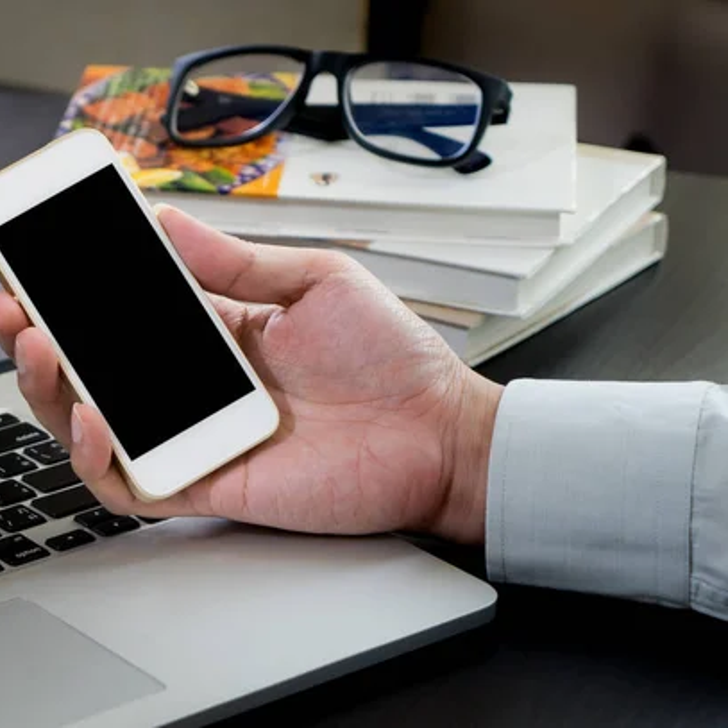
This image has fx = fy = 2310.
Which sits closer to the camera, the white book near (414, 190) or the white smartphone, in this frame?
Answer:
The white smartphone.
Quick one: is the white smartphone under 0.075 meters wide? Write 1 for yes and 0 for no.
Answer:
1
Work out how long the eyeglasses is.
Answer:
0.150 meters.
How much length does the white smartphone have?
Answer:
0.126 meters.
